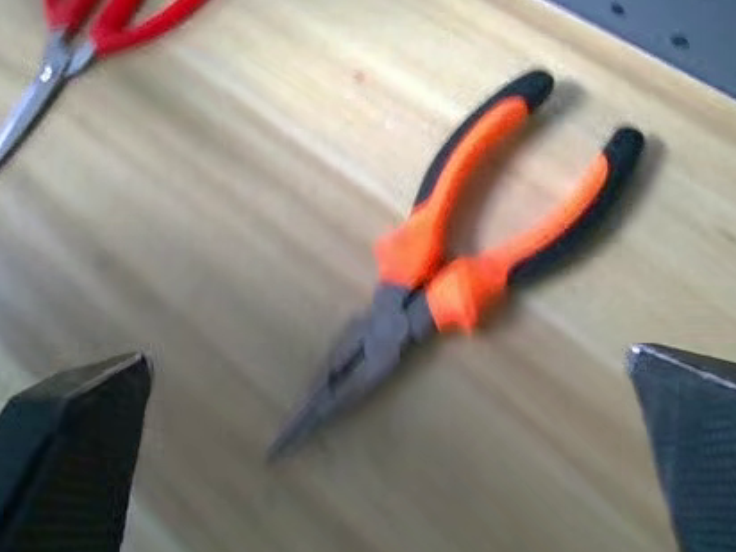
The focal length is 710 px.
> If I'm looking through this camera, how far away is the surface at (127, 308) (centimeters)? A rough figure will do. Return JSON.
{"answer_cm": 26}
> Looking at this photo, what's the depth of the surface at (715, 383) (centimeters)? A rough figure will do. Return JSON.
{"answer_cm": 8}
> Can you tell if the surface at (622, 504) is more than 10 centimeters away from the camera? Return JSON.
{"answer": true}
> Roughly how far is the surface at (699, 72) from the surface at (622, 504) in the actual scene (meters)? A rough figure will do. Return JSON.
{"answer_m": 0.15}
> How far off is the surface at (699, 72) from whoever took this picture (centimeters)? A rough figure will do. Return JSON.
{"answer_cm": 25}
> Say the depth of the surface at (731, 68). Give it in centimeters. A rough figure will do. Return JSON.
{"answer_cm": 24}
